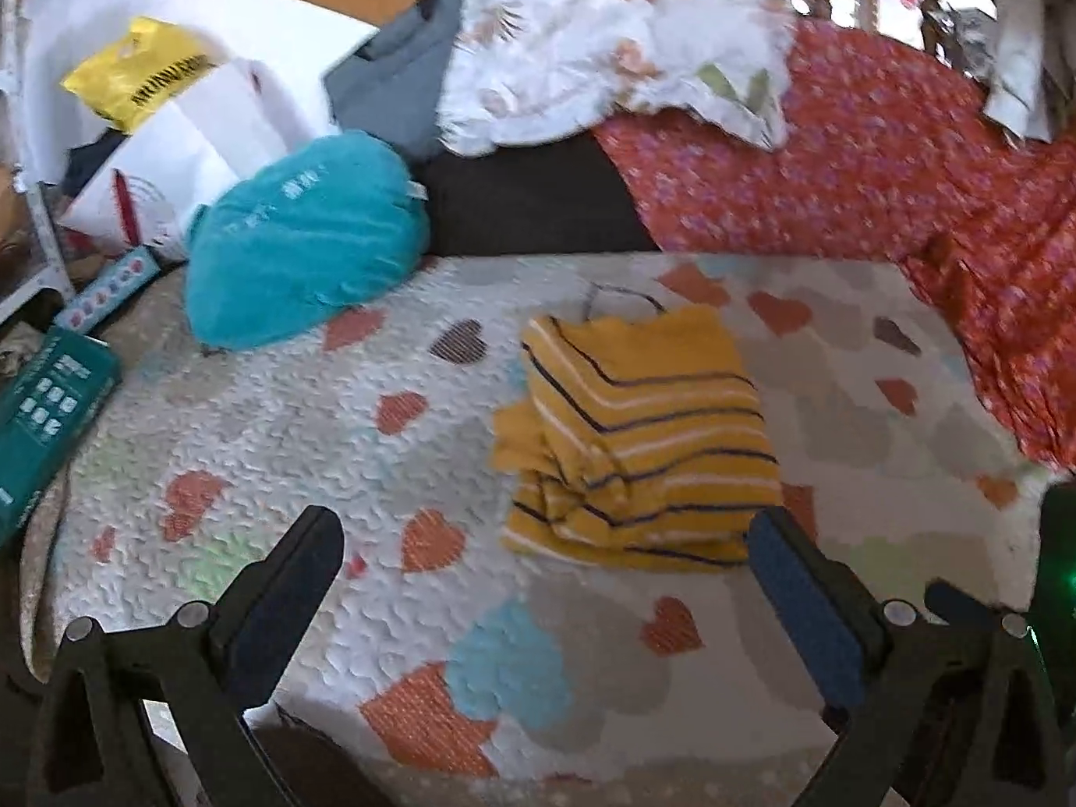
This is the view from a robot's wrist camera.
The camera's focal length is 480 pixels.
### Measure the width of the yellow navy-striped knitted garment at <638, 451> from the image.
21.8cm.

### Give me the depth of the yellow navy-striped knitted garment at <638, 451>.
33.9cm.

